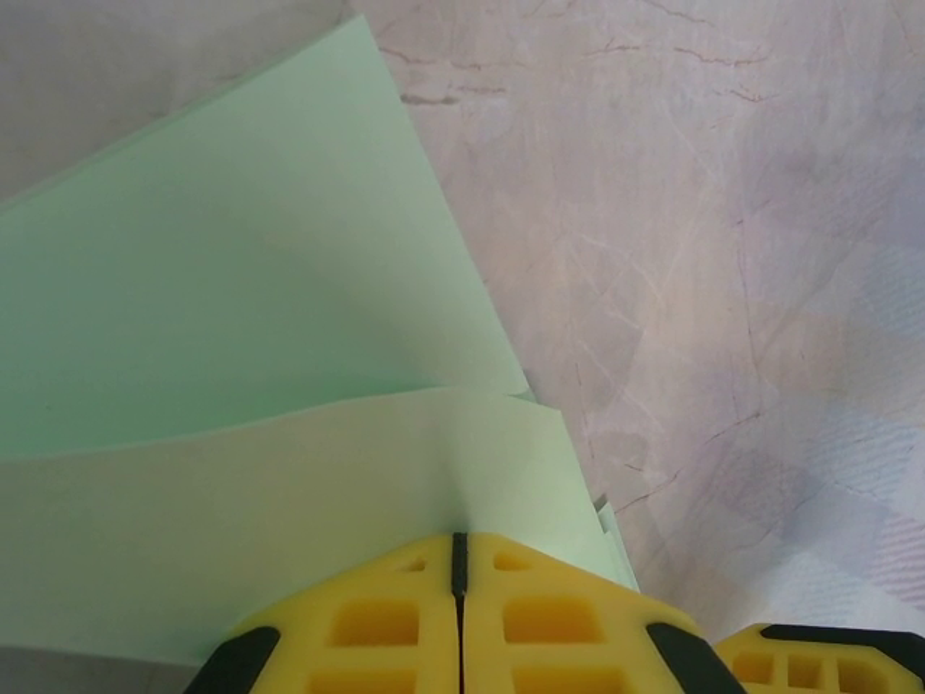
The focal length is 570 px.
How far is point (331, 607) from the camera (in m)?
0.07
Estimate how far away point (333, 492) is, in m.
0.08
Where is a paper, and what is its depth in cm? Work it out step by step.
Pixel: (255, 260)
Edge pixels: (221, 95), (263, 416)
Span in the image = √((263 - 221)² + (416 - 95)²) = 324 px
Real span ≈ 3.6 cm
Distance = focal length × real span / span in the image = 570 × 3.6 / 324 = 6.3 cm
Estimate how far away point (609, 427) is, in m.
0.11
